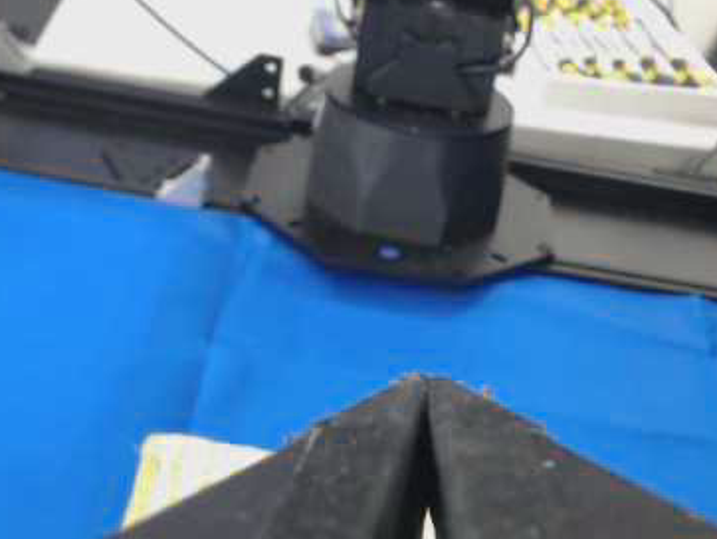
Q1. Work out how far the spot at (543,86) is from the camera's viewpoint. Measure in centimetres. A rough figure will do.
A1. 107 cm.

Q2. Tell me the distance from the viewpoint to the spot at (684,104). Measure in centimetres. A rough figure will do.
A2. It's about 109 cm away.

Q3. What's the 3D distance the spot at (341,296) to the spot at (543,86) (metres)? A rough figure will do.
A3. They're about 0.41 m apart.

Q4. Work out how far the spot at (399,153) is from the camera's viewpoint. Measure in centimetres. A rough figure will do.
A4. Looks like 72 cm.

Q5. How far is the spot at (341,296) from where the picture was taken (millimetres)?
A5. About 728 mm.

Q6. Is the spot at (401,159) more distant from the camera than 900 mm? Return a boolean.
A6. false

